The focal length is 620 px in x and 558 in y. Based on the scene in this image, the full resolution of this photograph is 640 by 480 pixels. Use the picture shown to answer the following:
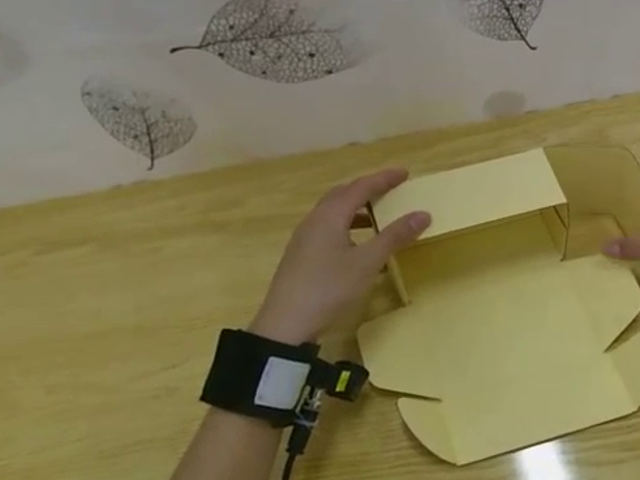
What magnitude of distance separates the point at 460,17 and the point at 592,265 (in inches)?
9.86

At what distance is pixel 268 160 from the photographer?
67.1 cm

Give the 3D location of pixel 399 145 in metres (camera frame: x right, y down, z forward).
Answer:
(0.078, -0.105, 0.636)

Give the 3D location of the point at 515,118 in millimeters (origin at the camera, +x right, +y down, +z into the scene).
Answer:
(195, -141, 622)

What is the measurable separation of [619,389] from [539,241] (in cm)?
16.5

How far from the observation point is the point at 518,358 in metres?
0.470

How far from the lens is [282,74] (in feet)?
1.872

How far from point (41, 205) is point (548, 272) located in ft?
1.610

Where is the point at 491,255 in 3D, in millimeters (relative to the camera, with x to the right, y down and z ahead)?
(147, 13, 533)

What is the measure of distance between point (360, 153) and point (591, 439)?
0.379m

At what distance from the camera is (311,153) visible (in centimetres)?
65.9

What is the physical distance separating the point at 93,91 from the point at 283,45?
0.514 feet

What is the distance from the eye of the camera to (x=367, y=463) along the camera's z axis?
1.518 feet

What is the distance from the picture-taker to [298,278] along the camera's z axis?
41.3cm

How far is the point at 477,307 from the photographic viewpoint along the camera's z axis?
51.0 centimetres

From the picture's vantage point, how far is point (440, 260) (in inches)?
21.31

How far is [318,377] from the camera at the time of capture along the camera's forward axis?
41.8cm
